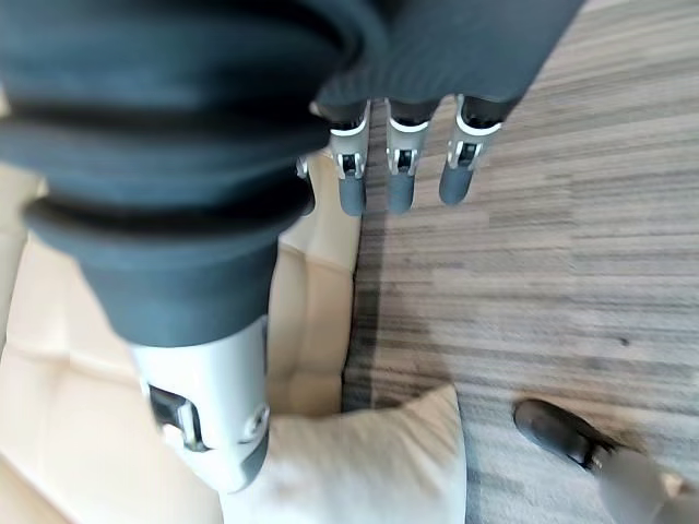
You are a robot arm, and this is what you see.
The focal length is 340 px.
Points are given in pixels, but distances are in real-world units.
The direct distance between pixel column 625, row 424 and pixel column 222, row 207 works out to 671 millimeters.
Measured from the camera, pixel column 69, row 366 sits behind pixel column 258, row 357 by 401 millimeters.
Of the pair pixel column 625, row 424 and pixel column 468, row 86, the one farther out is pixel column 625, row 424.
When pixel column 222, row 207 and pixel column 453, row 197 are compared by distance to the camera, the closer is pixel column 222, row 207.
